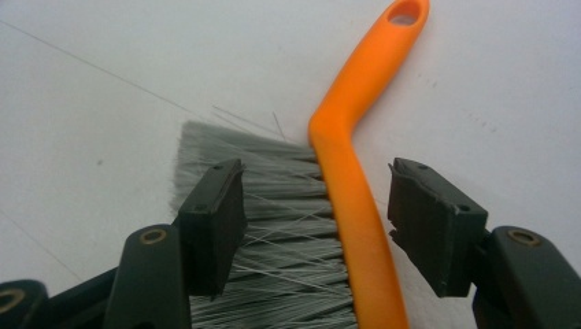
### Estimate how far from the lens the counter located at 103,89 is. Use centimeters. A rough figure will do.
18 cm.

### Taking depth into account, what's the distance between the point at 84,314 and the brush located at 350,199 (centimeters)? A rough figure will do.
8 cm.

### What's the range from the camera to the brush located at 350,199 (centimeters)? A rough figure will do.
11 cm.

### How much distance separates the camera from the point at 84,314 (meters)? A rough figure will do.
0.06 m.

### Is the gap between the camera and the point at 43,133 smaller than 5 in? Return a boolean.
False

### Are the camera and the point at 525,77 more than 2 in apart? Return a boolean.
True

